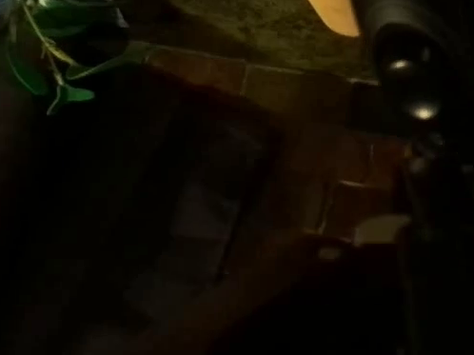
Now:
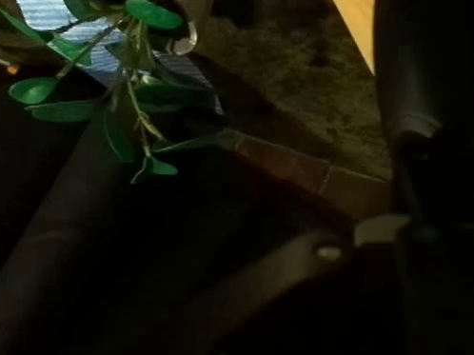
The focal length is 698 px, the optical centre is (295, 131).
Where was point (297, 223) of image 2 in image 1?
[223, 127]
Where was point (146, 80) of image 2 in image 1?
[43, 3]
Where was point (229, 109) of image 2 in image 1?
[134, 21]
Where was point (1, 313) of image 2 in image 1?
out of view
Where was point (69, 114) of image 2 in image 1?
out of view
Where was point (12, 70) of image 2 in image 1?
out of view
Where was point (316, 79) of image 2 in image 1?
out of view
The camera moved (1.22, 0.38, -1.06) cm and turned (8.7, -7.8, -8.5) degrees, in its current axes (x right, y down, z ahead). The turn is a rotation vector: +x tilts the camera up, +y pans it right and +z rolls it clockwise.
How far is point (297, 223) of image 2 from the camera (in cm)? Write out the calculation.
Match in image 1: (223, 127)
Lens distortion: small
With the camera's turn undone = (223, 127) rotated by (-8.7, 7.8, 8.5) degrees = (311, 230)
Shift in x = 311 - 297 = 14 px
Pixels from centre = 311 - 295 = 16 px
Depth = (focal length × move right - pixels from centre × move ahead) / shift = (698 × 1.22 - 16 × (-1.06)) / 14 = (851.56 - (-16.96)) / 14 = 868.52 / 14 = 62.0 cm
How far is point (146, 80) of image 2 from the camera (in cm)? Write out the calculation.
Match in image 1: (43, 3)
Lens distortion: small
With the camera's turn undone = (43, 3) rotated by (-8.7, 7.8, 8.5) degrees = (162, 86)
Shift in x = 162 - 146 = 16 px
Pixels from centre = 162 - 295 = -133 px
Depth = (focal length × move right - pixels from centre × move ahead) / shift = (698 × 1.22 - (-133) × (-1.06)) / 16 = (851.56 - 140.98) / 16 = 710.58 / 16 = 44.4 cm
